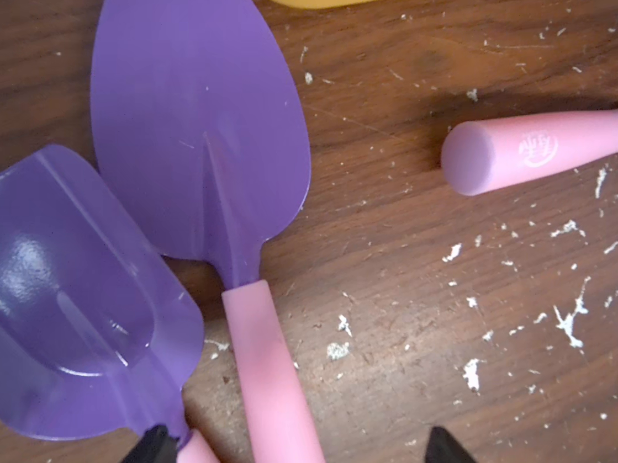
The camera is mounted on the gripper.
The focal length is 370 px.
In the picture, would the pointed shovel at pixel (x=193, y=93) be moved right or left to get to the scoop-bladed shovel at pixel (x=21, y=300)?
left

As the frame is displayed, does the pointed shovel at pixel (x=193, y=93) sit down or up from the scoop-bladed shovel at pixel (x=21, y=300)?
up

